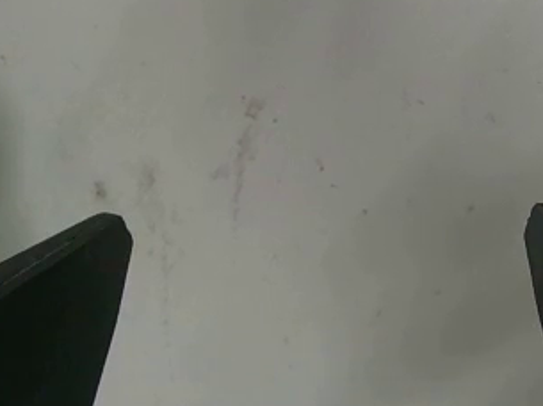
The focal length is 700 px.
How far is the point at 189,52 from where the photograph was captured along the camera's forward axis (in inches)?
11.02

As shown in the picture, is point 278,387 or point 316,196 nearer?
point 316,196

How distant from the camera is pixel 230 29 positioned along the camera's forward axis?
266 mm

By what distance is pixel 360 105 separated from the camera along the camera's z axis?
0.247 m

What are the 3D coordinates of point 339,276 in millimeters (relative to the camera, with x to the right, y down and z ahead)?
(27, 28, 274)

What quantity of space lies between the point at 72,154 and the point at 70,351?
0.219m

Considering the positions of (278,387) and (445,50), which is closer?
(445,50)

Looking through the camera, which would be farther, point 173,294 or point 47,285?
point 173,294

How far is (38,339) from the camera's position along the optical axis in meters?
0.115

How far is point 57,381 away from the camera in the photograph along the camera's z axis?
0.401 ft

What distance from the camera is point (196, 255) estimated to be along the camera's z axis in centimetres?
31.0

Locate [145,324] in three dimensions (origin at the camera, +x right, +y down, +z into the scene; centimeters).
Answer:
(-5.8, 5.6, 34.0)

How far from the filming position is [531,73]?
21.2 cm

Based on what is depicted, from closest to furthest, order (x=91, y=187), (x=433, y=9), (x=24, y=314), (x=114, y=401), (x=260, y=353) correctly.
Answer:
(x=24, y=314)
(x=433, y=9)
(x=260, y=353)
(x=91, y=187)
(x=114, y=401)

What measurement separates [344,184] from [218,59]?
0.070 metres

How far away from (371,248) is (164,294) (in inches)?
4.30

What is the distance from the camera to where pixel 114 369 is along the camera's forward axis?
0.362 meters

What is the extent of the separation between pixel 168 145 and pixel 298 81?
0.071m

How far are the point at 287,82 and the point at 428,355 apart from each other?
115mm

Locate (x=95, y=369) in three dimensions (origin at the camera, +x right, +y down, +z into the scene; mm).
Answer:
(-33, 31, 139)

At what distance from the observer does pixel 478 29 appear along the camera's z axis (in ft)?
0.710

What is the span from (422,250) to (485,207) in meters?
0.029

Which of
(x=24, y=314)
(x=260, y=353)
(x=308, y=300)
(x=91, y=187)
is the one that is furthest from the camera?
(x=91, y=187)
